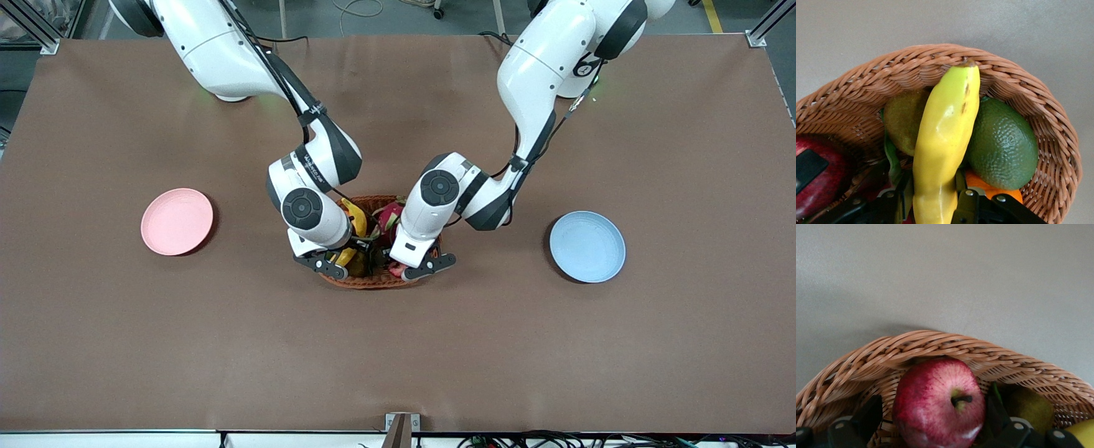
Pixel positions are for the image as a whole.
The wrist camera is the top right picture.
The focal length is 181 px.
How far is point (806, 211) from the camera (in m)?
0.148
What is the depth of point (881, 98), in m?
0.173
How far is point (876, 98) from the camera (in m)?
0.170
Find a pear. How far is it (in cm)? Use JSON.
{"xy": [905, 121], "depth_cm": 15.9}
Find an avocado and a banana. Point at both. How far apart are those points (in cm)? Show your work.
Avocado: pixel (1003, 142), depth ≈ 14.2 cm
Banana: pixel (945, 140), depth ≈ 12.4 cm
Offset in the image plane ≈ 4.6 cm
Depth offset = 14.2 - 12.4 = 1.8 cm
Straight-line distance = √(offset in the image plane² + depth offset²) = √(4.6² + 1.8²) = 4.9 cm
